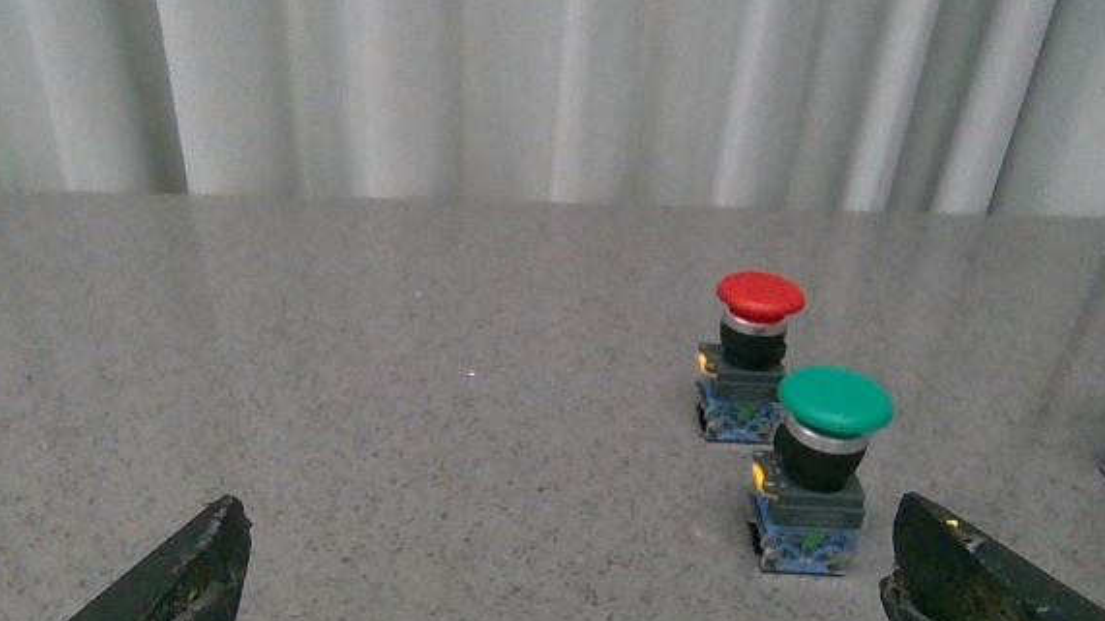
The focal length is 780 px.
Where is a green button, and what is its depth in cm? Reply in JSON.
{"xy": [835, 401], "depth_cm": 26.5}
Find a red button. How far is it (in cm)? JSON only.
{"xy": [763, 296], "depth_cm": 33.5}
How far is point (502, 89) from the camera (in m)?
0.64
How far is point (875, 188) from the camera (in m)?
0.65
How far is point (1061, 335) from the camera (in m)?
0.46
